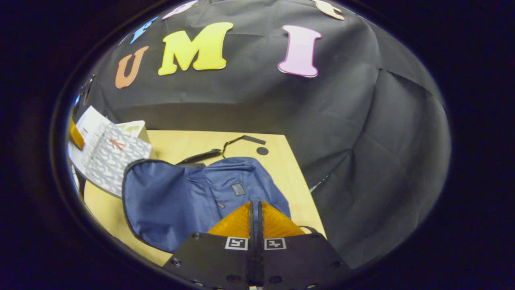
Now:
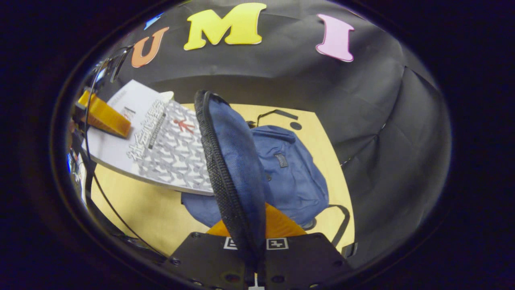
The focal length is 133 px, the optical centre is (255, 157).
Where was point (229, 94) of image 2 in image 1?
[198, 122]
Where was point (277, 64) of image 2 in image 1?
[240, 89]
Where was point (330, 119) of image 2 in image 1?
[300, 139]
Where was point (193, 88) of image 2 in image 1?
[166, 116]
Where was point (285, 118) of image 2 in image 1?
[252, 143]
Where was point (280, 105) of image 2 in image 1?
[248, 130]
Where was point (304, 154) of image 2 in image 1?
[264, 180]
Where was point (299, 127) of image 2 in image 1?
[266, 152]
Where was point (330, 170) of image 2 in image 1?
[295, 194]
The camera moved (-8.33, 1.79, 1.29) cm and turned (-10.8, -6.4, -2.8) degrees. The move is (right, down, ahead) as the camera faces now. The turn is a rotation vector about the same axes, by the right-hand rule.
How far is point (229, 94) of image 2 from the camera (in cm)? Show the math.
Same point in image 1: (198, 122)
Lens distortion: too large to triangulate
Depth ≈ 58.7 cm
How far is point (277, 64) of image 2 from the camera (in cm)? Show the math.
Same point in image 1: (240, 89)
Lens distortion: too large to triangulate
Depth ≈ 42.8 cm
